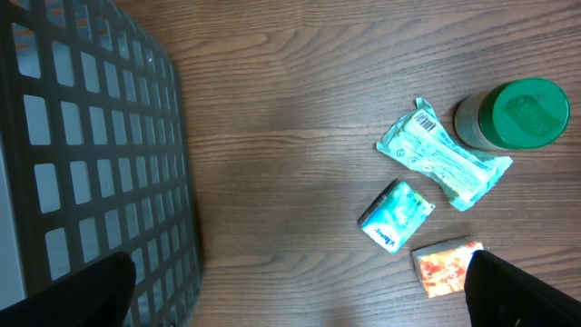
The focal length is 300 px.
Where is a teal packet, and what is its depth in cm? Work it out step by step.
Pixel: (467, 171)
Edge pixels: (399, 120), (490, 188)
Apparent size = √((490 - 399)² + (188 - 120)²) = 114 px
Physical size ≈ 12.4 cm
Distance = focal length × physical size / apparent size = 300 × 12.4 / 114 = 32.6 cm
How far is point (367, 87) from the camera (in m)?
0.361
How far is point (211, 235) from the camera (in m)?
0.398
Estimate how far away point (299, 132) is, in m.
0.374
